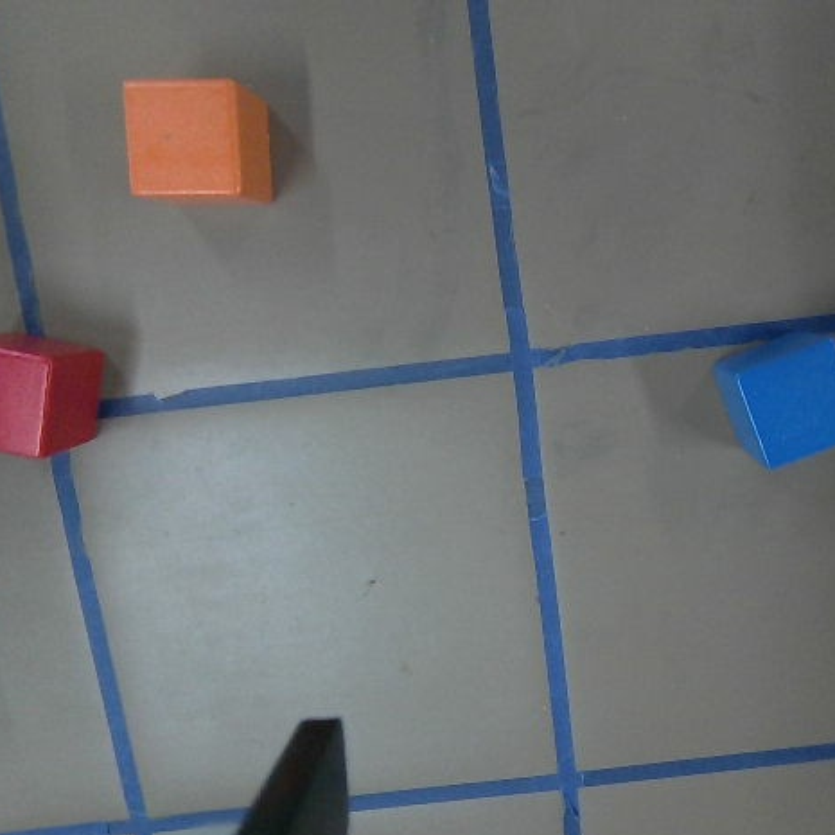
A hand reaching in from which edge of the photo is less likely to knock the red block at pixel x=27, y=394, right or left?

right

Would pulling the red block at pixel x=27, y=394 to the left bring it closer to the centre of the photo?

no

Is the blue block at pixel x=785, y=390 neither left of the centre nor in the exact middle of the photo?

yes

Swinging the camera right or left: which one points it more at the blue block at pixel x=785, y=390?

right

